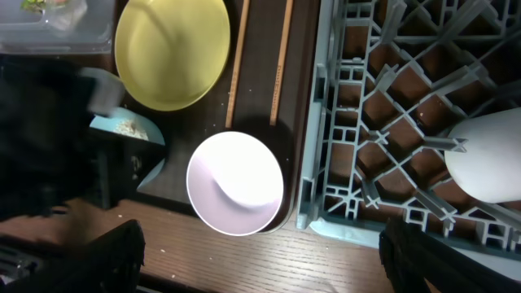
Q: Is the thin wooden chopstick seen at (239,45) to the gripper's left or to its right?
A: From what I can see, left.
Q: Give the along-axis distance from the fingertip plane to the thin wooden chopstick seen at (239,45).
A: Around 11.3 inches forward.
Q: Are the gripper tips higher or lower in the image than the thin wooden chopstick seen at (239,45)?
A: The gripper tips are lower in the image.
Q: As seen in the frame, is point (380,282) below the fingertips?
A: Yes.
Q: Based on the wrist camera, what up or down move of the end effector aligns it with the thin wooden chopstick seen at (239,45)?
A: It's 1.8 inches up.
